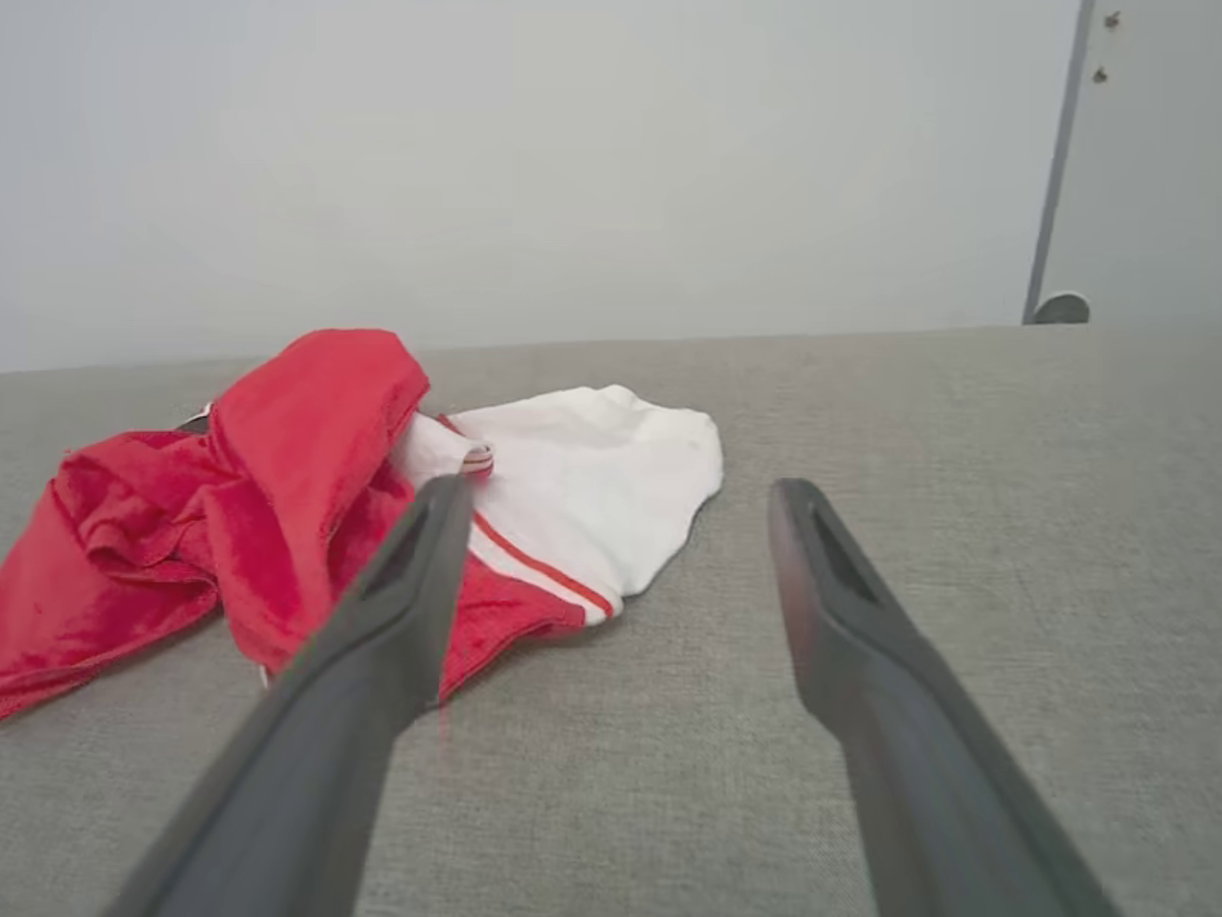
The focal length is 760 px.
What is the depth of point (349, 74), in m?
0.597
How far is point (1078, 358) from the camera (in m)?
0.387
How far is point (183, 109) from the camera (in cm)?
62.1
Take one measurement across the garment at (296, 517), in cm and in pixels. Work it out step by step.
Real size ~ 26.8 cm
Endpoints: (21, 536), (715, 490)
Size in pixels = sqrt((715 - 21)**2 + (536 - 490)**2) = 696 px
